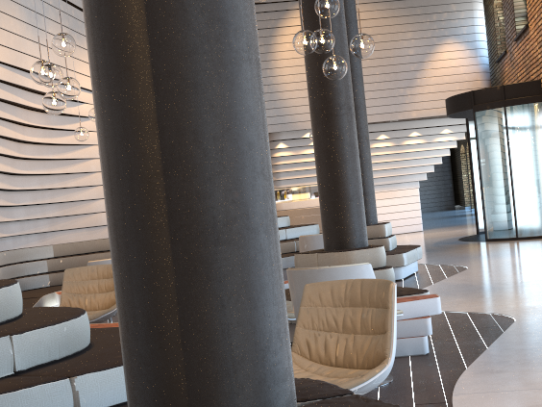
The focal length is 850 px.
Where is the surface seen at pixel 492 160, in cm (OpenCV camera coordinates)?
(400, -78, 1537)

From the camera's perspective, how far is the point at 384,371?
362cm

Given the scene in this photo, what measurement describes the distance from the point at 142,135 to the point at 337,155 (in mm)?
5358

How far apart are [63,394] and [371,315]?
4.70 feet

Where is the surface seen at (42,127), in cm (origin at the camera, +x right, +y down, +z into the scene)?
(-277, -92, 1030)

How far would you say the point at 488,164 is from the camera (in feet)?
50.7

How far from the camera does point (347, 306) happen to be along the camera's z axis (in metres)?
4.07

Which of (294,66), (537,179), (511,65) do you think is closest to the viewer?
(537,179)

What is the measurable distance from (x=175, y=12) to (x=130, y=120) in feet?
0.77

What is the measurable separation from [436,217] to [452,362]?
76.6ft

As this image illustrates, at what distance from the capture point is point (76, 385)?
3476mm

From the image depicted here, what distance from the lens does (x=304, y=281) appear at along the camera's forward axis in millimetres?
5045

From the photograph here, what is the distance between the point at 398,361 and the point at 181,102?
14.4 ft

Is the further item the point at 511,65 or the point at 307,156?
the point at 307,156

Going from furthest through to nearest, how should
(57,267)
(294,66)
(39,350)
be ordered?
(294,66) > (57,267) > (39,350)

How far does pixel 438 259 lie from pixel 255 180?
11.6m

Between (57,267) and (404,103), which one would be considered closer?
(57,267)

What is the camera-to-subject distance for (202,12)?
1.72 metres

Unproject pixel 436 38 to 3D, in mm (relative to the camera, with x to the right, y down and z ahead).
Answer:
(3802, -3764, 19595)

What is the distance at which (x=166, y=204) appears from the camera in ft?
5.60

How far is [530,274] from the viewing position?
983 centimetres

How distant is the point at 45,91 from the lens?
9912mm
